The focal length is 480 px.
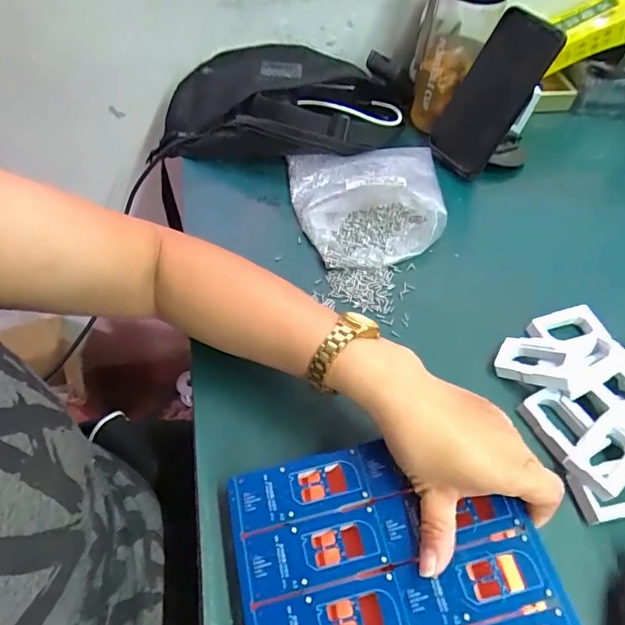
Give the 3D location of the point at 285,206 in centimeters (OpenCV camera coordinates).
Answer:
(-3.0, -11.8, 53.7)

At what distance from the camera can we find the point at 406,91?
0.615 metres

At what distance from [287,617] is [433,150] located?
0.516 meters

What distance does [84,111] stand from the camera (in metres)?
0.661

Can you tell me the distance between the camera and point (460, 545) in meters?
0.302

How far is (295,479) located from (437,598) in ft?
0.373

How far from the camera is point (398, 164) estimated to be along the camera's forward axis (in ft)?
1.787

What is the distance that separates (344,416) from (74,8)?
1.903 feet

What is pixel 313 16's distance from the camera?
0.609 m

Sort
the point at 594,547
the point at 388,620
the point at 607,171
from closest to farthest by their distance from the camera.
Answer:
the point at 388,620, the point at 594,547, the point at 607,171

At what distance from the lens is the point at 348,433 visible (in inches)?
14.91

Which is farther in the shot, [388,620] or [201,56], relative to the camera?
[201,56]

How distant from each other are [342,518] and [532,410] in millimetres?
183

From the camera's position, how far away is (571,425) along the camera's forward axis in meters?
0.387

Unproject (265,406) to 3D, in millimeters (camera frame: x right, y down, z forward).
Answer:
(-39, 77, 394)

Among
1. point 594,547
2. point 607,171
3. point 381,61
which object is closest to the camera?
point 594,547

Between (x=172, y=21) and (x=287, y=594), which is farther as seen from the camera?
(x=172, y=21)

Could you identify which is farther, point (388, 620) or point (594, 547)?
point (594, 547)

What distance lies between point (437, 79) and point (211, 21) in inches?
11.19

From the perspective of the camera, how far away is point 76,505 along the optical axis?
229 millimetres

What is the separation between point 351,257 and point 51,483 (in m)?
0.330

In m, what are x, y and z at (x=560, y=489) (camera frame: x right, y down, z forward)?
(0.150, 0.107, 0.291)

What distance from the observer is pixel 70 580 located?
21.8 centimetres
